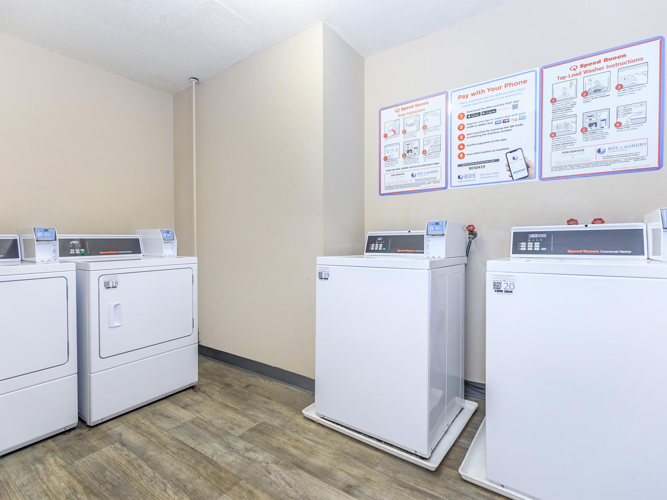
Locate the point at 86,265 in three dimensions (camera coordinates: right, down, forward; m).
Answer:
(-1.33, 0.08, 1.78)

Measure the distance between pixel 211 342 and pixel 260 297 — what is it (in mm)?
752

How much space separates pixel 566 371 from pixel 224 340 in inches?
90.8

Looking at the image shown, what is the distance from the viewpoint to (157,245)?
238cm

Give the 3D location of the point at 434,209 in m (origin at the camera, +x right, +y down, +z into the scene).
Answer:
(0.66, -0.27, 2.28)

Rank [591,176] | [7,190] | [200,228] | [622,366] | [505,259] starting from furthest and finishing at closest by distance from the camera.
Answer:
[200,228], [7,190], [591,176], [505,259], [622,366]

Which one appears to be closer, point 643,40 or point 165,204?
point 643,40

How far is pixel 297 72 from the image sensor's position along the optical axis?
2248mm

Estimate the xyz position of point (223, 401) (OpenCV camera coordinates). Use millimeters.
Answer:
(-684, 942, 2090)

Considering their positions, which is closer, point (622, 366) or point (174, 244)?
point (622, 366)

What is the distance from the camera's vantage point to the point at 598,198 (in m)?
1.82

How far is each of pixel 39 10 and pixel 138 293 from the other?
5.88ft

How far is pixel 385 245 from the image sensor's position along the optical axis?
77.0 inches

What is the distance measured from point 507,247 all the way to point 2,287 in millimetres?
2598

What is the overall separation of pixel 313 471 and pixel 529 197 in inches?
71.5

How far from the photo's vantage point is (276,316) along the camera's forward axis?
7.91 ft

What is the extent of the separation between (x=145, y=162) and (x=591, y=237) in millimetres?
3180

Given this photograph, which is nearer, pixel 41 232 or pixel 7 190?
pixel 41 232

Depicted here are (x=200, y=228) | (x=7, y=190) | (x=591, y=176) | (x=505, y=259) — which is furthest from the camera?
(x=200, y=228)

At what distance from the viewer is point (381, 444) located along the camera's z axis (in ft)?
5.41

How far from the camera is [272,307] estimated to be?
2.43m

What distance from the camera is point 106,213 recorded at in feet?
8.80

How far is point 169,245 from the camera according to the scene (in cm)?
236
